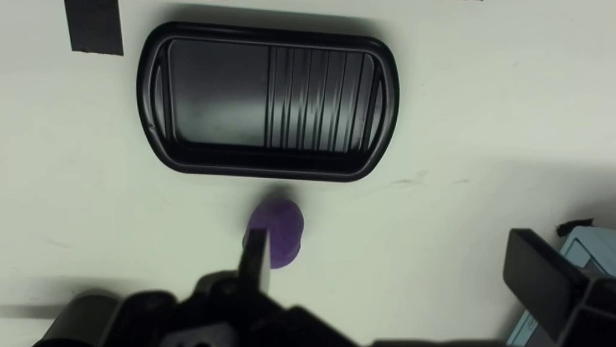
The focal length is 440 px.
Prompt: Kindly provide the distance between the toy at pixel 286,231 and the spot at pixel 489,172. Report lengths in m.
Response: 0.245

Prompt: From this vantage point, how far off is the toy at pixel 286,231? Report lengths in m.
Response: 0.476

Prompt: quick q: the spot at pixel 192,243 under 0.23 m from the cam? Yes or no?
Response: No.

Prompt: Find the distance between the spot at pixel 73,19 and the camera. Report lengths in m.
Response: 0.413

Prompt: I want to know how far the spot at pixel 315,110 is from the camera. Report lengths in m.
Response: 0.461

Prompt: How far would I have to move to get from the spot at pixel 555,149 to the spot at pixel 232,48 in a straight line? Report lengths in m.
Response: 0.372

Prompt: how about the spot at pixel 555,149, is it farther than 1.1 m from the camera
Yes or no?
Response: No.

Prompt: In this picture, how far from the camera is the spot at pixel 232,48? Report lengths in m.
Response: 0.427

